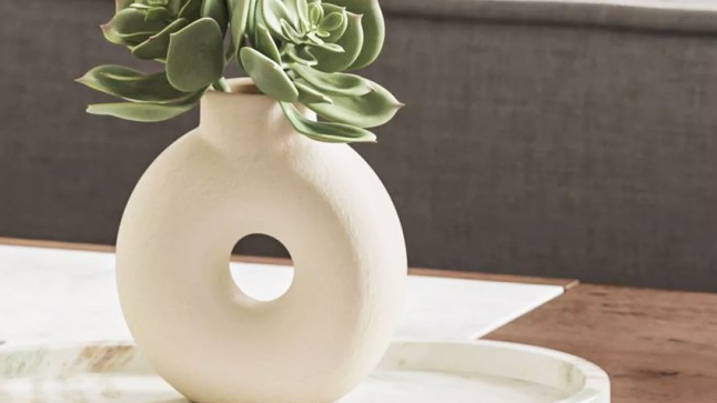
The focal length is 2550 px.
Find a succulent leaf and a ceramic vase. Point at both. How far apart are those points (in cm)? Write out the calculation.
Succulent leaf: pixel (132, 84), depth ≈ 89.4 cm
Ceramic vase: pixel (285, 209), depth ≈ 87.4 cm
Difference in the image plane ≈ 6.8 cm
Depth difference = 89.4 - 87.4 = 2.0 cm
Total distance = sqrt(difference in the image plane^2 + depth difference^2) = sqrt(6.8^2 + 2.0^2) = 7.1 cm
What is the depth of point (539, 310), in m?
1.122
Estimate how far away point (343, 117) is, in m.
0.870
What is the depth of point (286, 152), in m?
0.880
